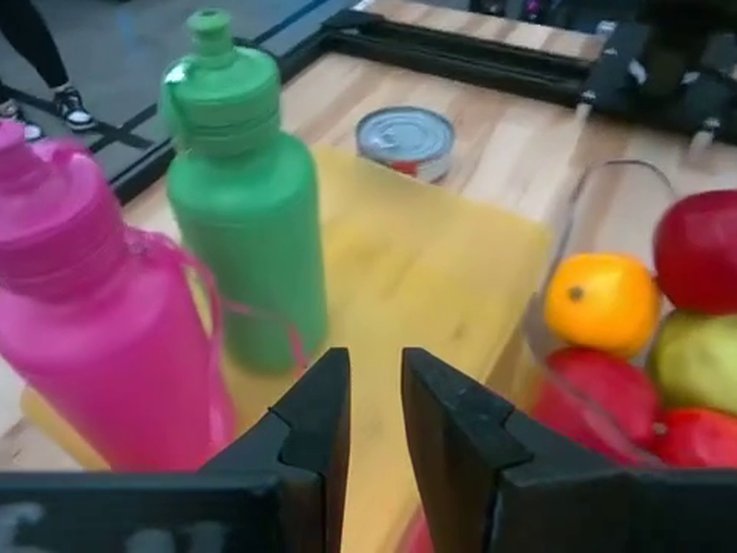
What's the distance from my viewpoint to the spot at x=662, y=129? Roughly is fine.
About 50cm from the camera.
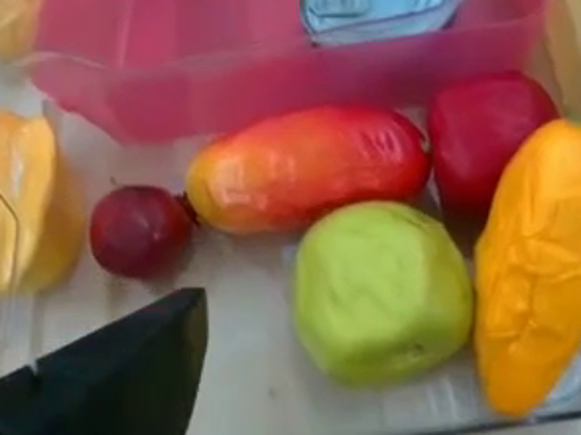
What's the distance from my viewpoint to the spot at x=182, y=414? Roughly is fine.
About 10cm from the camera.
